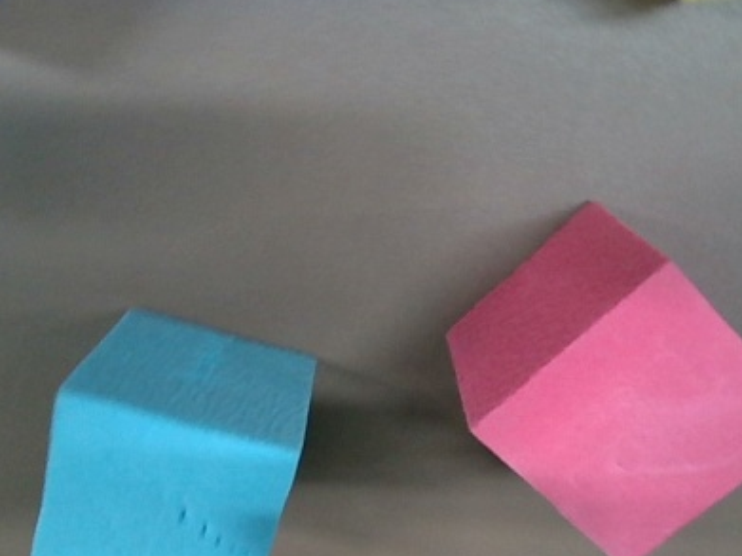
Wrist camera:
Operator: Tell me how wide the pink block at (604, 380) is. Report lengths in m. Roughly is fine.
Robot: ~0.08 metres
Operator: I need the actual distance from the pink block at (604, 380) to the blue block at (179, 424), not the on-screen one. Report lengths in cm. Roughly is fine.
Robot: ~10 centimetres
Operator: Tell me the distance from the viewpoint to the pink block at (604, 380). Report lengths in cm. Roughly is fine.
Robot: ~17 centimetres
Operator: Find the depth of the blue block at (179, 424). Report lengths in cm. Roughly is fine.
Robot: ~17 centimetres
